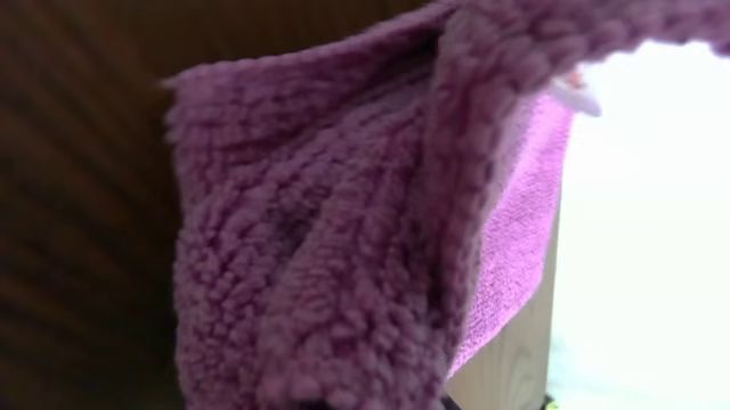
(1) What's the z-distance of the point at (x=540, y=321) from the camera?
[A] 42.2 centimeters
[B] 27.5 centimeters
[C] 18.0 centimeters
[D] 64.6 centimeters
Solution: [A] 42.2 centimeters
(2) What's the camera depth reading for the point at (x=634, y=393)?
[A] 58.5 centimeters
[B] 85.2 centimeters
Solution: [A] 58.5 centimeters
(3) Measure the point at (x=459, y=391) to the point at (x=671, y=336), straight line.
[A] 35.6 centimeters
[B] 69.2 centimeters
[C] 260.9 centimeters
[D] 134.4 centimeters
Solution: [A] 35.6 centimeters
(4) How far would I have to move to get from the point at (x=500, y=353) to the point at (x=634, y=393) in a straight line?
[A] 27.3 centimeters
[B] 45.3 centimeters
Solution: [B] 45.3 centimeters
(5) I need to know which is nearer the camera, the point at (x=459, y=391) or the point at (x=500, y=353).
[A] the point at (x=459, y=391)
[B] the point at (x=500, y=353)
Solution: [A] the point at (x=459, y=391)
